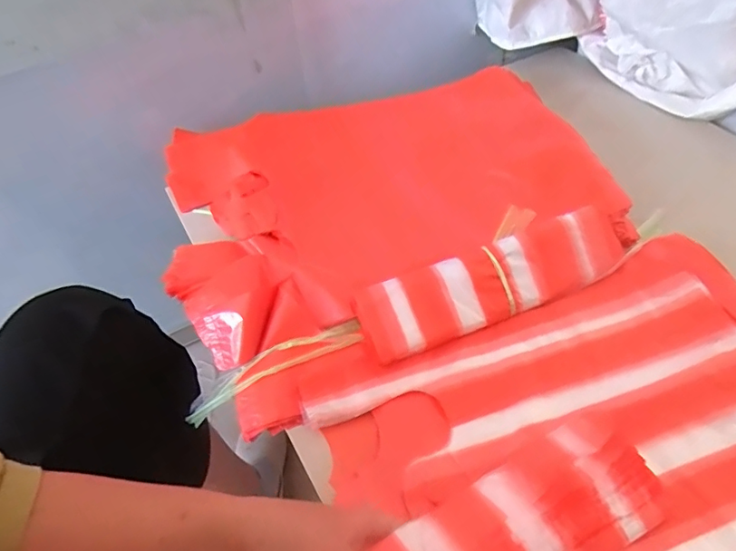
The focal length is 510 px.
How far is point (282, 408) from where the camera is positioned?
503mm

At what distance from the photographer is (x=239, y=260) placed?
1.900ft

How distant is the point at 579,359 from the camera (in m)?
0.527

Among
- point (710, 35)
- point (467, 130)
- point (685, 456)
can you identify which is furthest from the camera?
point (710, 35)

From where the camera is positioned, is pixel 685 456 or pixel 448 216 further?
pixel 448 216

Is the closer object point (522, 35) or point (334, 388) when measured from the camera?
point (334, 388)

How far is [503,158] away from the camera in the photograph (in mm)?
650

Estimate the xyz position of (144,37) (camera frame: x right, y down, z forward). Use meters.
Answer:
(-0.309, -0.329, 0.708)

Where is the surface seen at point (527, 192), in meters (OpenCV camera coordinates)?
(0.194, -0.101, 0.623)

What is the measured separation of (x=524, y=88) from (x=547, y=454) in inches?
21.29

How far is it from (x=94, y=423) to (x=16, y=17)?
1.730ft

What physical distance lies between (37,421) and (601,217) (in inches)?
26.08

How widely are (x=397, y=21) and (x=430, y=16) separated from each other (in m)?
0.067

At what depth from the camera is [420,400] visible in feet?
1.652

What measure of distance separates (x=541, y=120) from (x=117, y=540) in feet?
2.124

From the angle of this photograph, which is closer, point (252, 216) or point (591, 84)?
point (252, 216)

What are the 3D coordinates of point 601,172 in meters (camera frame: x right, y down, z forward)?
(0.286, -0.126, 0.627)

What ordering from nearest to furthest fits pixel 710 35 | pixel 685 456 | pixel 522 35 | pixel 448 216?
pixel 685 456
pixel 448 216
pixel 710 35
pixel 522 35

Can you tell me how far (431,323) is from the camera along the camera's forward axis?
0.528m

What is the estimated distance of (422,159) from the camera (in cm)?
65.9

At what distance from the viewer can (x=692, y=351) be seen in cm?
51.6

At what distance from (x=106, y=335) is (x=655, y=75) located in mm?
875

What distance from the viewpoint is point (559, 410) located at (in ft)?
1.609
